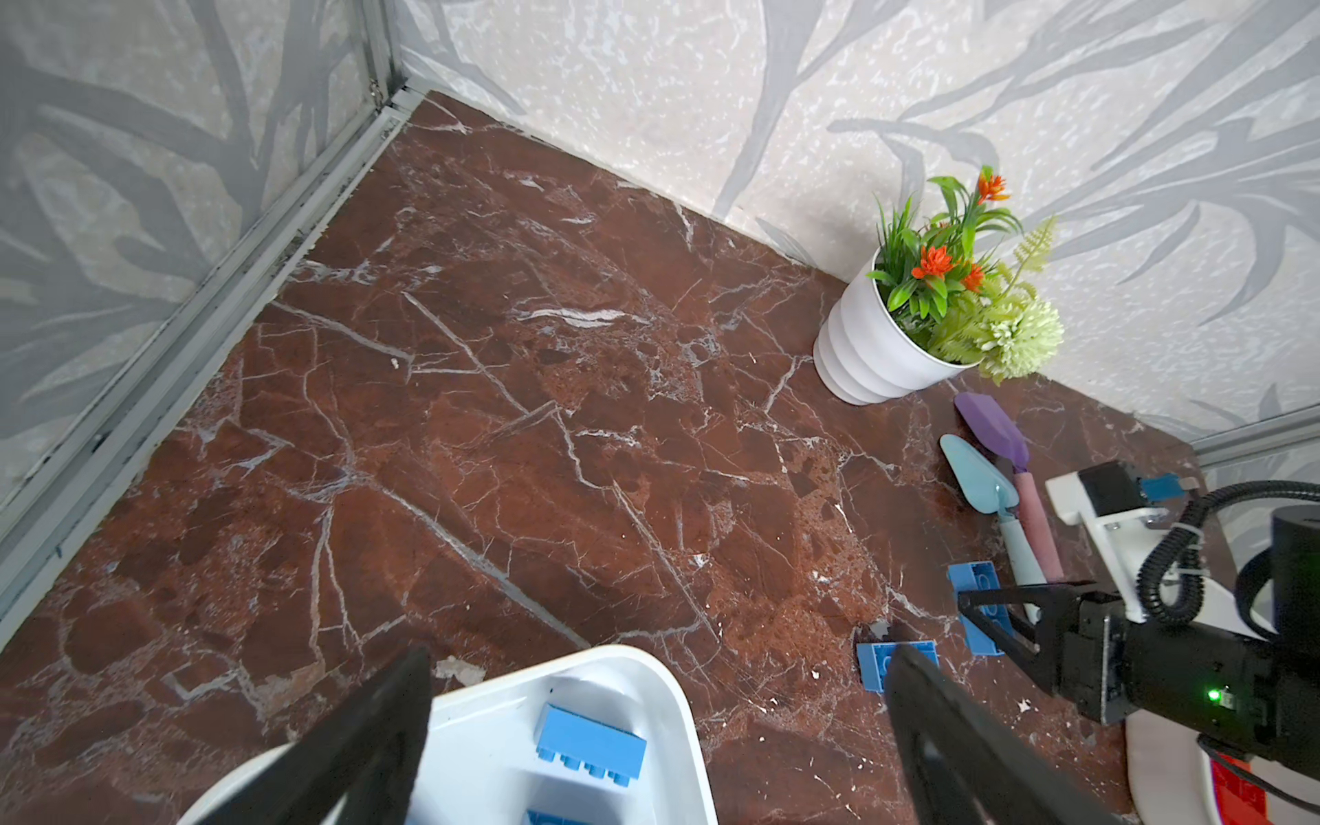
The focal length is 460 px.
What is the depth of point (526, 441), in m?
0.37
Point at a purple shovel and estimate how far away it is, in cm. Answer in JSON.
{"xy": [987, 419], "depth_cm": 52.3}
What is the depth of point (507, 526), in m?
0.34
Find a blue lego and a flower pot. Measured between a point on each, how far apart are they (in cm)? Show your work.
Blue lego: pixel (575, 737), depth ≈ 27.4 cm
Flower pot: pixel (873, 365), depth ≈ 42.1 cm
Gap in the image plane ≈ 32.9 cm
Depth gap = 42.1 - 27.4 = 14.7 cm
Total distance = √(gap in the image plane² + depth gap²) = √(32.9² + 14.7²) = 36.0 cm
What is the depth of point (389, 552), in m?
0.31
